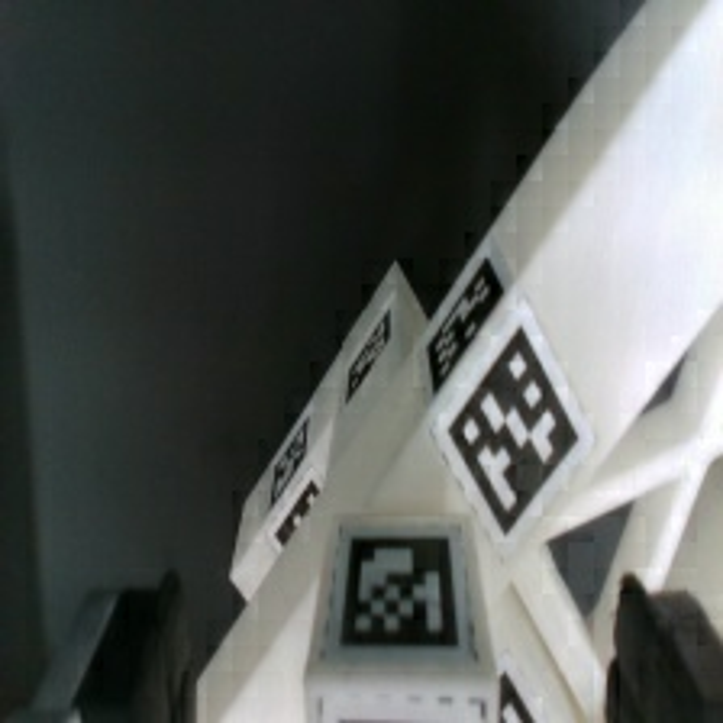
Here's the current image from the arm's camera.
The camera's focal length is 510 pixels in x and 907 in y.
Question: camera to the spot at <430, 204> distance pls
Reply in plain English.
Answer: I'd estimate 19.9 cm.

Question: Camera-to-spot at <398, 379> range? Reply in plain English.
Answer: The depth is 13.0 cm.

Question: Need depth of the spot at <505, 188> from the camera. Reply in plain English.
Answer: 19.7 cm from the camera.

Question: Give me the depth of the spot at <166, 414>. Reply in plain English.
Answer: Somewhere near 21.8 cm.

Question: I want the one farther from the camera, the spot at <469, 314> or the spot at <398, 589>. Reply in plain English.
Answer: The spot at <469, 314> is the farther one.

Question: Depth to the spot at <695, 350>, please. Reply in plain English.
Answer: Close to 11.7 cm.

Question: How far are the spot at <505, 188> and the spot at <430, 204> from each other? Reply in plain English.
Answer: ~2.9 cm

